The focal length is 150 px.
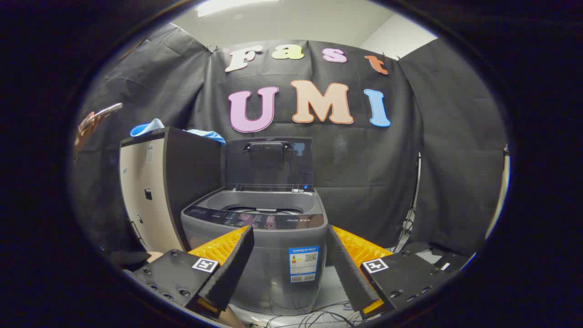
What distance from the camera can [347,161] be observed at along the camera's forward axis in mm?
776

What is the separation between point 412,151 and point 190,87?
1.540m

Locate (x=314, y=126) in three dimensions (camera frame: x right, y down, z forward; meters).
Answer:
(0.101, -0.263, 0.760)

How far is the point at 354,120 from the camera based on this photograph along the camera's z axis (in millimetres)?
759

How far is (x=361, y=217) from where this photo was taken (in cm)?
79.9

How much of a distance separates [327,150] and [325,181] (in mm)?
195

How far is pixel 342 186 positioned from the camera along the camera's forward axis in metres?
0.784

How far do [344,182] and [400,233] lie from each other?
70.1 cm

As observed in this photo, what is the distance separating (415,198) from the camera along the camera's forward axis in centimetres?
80.0

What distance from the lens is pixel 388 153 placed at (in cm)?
76.8

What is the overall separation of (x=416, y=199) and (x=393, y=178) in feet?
1.050

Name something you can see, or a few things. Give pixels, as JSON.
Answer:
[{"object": "blue label", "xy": [304, 264]}, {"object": "cabinet", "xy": [168, 191]}, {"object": "washing machine", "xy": [262, 246]}]

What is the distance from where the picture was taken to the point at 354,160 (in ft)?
2.544

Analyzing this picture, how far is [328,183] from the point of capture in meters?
0.784

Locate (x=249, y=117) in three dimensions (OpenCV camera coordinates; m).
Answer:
(-0.254, -0.333, 0.757)
